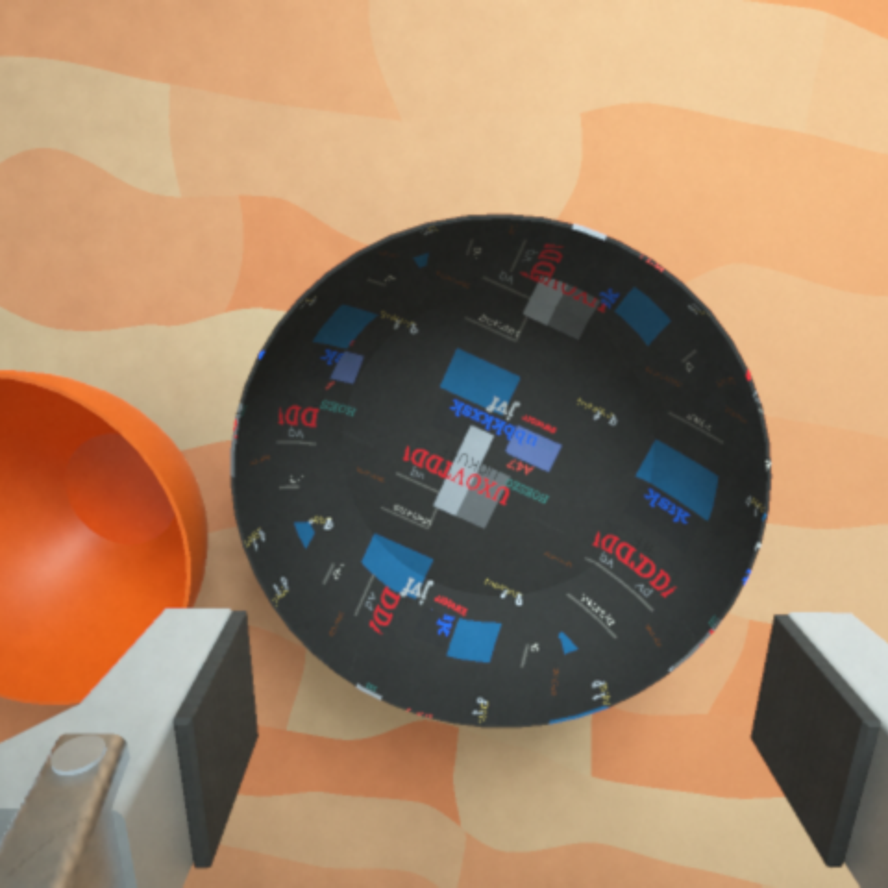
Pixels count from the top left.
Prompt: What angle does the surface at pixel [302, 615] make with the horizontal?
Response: 86 degrees.

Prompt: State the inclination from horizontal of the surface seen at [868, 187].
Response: 0 degrees.

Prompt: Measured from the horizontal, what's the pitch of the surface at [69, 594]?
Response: 53 degrees.

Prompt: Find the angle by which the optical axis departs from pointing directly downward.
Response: 16 degrees.

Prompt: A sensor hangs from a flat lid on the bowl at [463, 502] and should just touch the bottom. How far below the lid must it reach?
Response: 4.0 centimeters.

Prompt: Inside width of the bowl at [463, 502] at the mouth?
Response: 13.5 centimeters.

